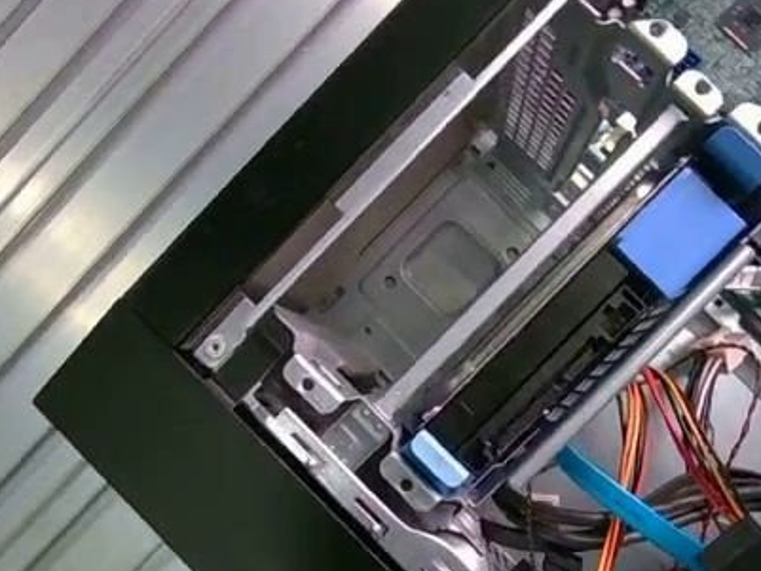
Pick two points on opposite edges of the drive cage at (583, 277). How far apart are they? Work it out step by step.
Physical span ~ 14.1 cm
Endpoints: (349, 519), (752, 103)
Span in pixels = sqrt((752 - 349)**2 + (519 - 103)**2) = 579 px
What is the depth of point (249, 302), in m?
0.185
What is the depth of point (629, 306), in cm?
18.9
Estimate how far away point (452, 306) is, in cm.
34.3
